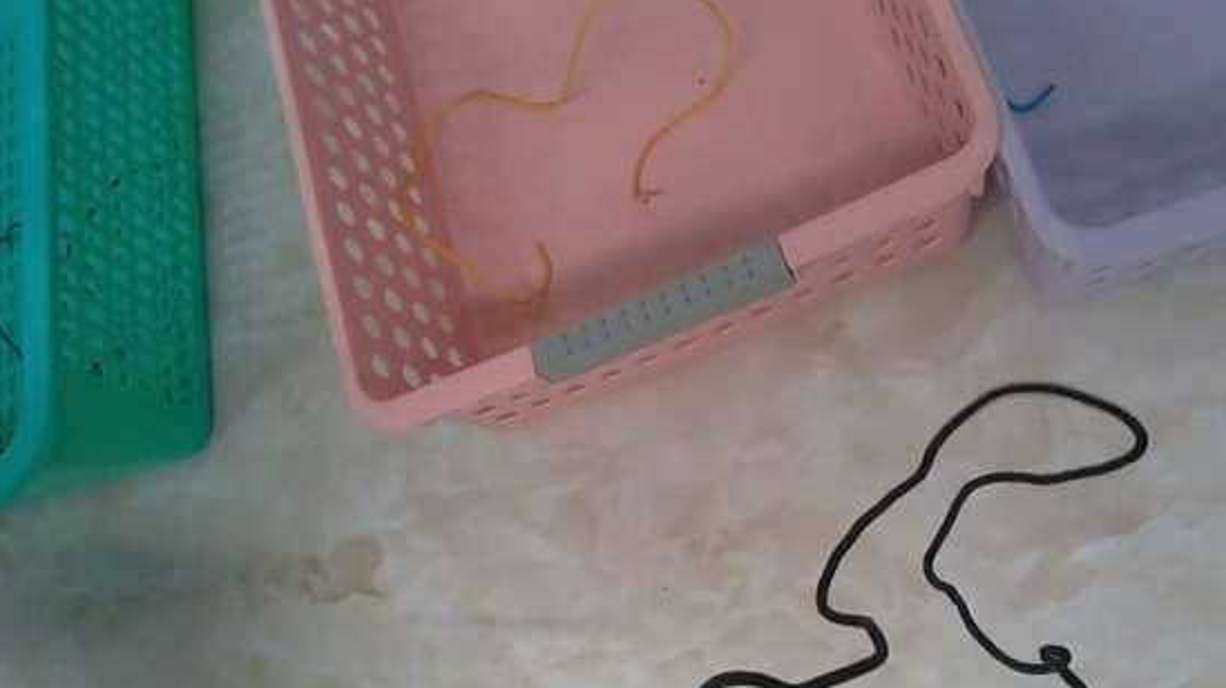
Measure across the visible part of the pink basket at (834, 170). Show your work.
Real span ≈ 21.5 cm
Opposite edges: (303, 183), (965, 41)
Span in pixels = sqrt((965 - 303)^2 + (183 - 41)^2) = 677 px
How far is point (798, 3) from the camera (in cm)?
33.9
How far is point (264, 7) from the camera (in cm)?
31.4
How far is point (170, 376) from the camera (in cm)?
37.1
